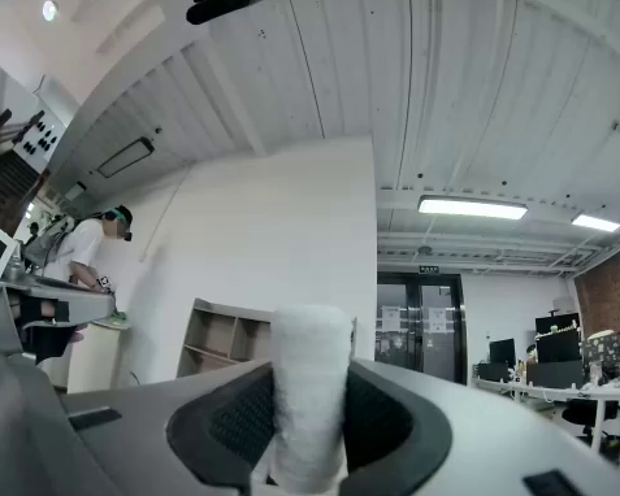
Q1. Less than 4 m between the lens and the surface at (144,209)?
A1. Yes

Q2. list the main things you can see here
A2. white cylinder, gripper, person, shelf, desks, monitors, ceiling lights

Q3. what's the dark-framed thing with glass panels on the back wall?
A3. it's a double door with papers stuck on the glass.

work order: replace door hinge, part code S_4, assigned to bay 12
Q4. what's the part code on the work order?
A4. S_4

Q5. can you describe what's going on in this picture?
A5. it's a wide, distorted view of an indoor workspace with white walls and a ribbed white ceiling. a white cylinder-shaped thing sits between the dark gripper pads up close, and a person in a white top and dark cap is standing off to the left. there are desks with monitors over on the right.

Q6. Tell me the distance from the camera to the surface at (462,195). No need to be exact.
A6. 2.0 m

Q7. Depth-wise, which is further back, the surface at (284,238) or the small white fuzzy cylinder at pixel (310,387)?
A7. The surface at (284,238)

